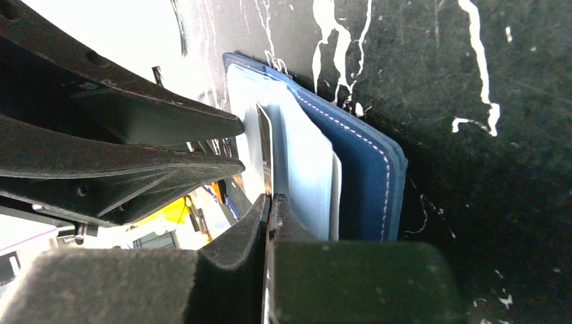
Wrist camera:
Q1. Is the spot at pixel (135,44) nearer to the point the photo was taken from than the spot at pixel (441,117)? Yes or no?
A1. No

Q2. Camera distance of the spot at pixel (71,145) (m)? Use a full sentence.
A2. The distance between the camera and the spot at pixel (71,145) comes out to 0.115 m.

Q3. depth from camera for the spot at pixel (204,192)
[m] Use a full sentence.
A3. The photo places the spot at pixel (204,192) at a depth of 0.605 m.

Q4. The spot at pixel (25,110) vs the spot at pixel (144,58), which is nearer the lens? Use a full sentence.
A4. In the depth comparison of the spot at pixel (25,110) and the spot at pixel (144,58), the closer one is the spot at pixel (25,110).

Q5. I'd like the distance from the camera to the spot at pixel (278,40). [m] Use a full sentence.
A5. Along the camera's viewing axis, the spot at pixel (278,40) is 0.132 m out.

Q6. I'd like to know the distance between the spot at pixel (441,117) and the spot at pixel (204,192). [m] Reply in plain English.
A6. Straight-line distance, the spot at pixel (441,117) to the spot at pixel (204,192): 0.576 m.

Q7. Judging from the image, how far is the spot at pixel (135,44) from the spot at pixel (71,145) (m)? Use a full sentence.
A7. Going straight from the spot at pixel (135,44) to the spot at pixel (71,145) covers 0.589 m.

